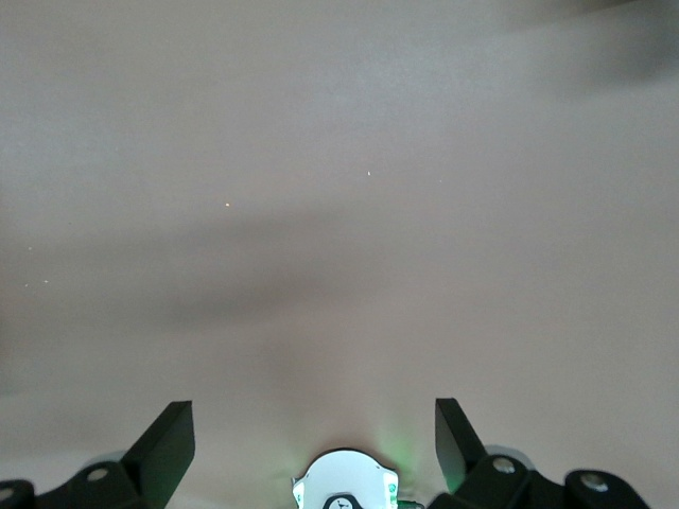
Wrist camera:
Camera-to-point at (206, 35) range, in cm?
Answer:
approx. 53.9 centimetres
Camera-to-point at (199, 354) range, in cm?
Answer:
approx. 67.2 centimetres
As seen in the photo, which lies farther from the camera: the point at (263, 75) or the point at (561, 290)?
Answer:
the point at (561, 290)
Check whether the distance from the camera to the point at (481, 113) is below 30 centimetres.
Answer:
no
